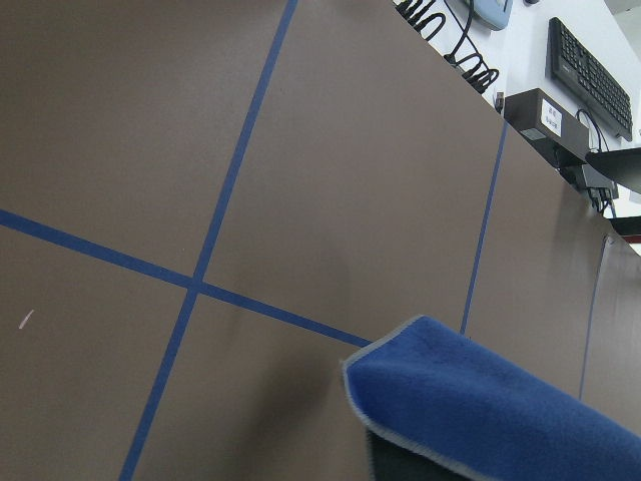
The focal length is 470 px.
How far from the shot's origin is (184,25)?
409 mm

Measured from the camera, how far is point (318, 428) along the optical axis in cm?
49.1

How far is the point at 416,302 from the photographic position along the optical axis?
1.943ft

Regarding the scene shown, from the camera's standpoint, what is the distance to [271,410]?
17.93 inches

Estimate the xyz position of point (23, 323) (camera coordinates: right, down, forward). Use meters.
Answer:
(-0.211, 0.057, 0.329)

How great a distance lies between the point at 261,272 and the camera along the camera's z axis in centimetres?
45.2

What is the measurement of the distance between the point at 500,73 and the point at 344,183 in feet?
1.880

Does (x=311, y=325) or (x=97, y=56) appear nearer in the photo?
(x=97, y=56)

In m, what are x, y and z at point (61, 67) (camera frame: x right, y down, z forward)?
(-0.195, -0.132, 0.348)

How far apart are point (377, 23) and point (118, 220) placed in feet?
1.261

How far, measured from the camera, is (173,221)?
0.399m

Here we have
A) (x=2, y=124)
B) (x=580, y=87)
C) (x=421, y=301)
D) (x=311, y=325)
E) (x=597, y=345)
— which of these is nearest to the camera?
(x=2, y=124)

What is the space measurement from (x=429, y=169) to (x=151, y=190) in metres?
0.367

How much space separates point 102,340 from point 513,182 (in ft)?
2.086

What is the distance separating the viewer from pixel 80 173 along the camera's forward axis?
35.5cm

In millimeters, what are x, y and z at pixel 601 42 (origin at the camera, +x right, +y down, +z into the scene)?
(744, -532, 1229)

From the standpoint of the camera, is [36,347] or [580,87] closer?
[36,347]

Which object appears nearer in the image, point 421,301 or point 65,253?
point 65,253

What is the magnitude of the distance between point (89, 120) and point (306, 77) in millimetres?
225

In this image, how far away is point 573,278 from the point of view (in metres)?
0.869

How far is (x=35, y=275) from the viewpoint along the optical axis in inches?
13.17

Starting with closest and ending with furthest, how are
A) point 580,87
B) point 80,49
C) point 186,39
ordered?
point 80,49
point 186,39
point 580,87

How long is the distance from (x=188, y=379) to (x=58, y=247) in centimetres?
15.2
